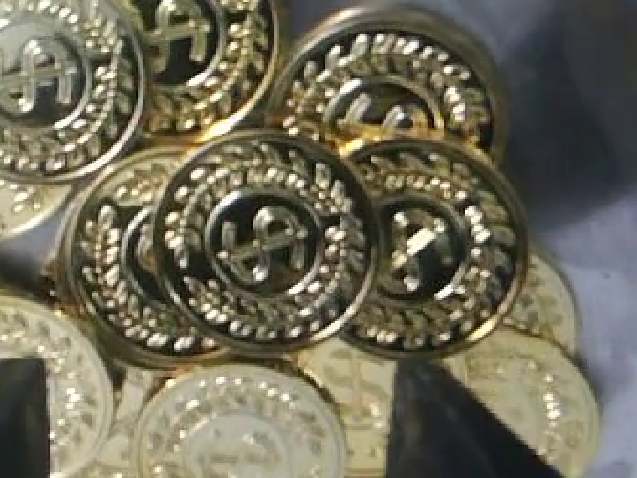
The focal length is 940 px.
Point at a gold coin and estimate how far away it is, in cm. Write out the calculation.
Position in the image: (454, 266)
Edge pixels: (385, 247), (526, 253)
Span in the image = sqrt((526 - 385)**2 + (253 - 247)**2) = 141 px
Real span ~ 2.0 cm
Depth = focal length * real span / span in the image = 940 * 2.0 / 141 = 13.3 cm
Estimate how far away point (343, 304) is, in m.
0.141
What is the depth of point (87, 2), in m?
0.133
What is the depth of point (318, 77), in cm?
13.5
